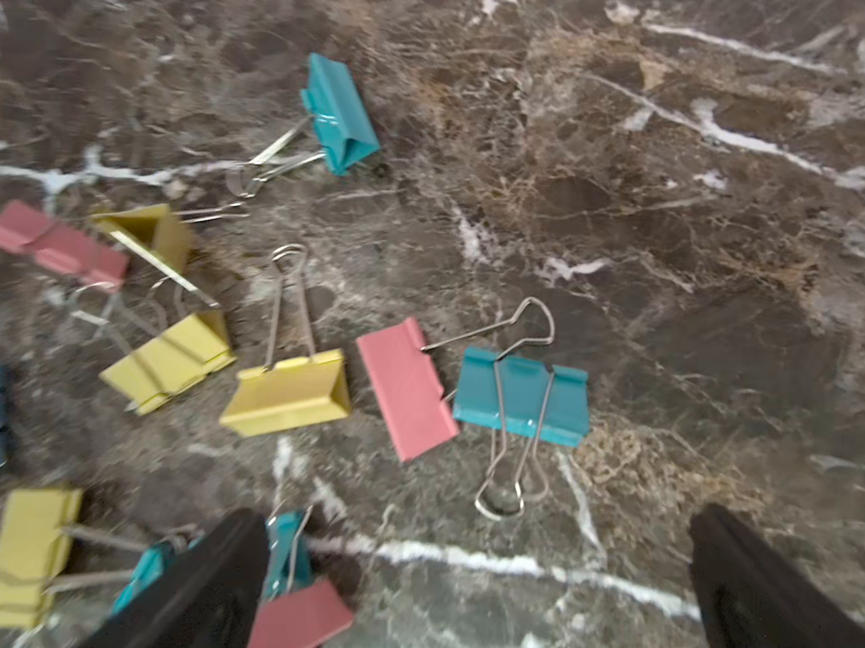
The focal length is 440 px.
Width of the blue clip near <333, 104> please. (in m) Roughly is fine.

0.03

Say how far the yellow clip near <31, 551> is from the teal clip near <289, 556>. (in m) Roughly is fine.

0.12

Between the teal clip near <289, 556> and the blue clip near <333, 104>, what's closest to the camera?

teal clip

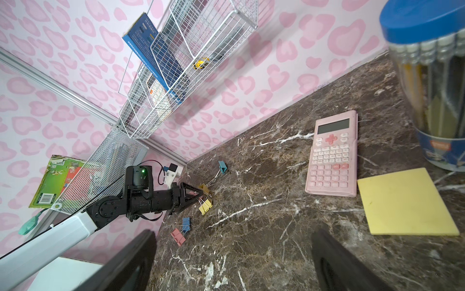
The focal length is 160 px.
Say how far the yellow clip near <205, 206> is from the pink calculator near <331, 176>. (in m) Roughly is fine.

0.40

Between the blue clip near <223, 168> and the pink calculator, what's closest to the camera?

pink calculator

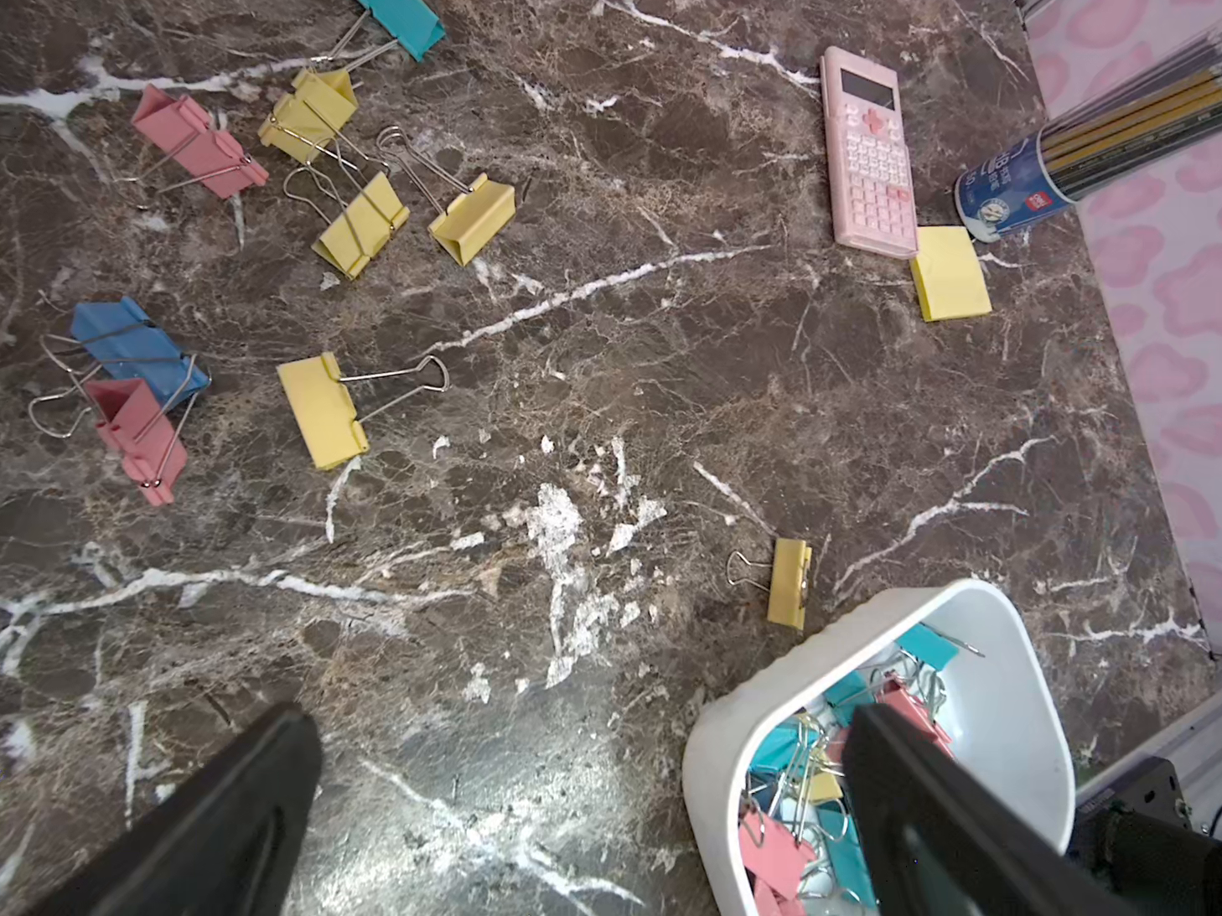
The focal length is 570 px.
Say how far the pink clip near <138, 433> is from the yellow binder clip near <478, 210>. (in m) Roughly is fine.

0.19

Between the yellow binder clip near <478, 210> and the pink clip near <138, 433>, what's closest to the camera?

pink clip

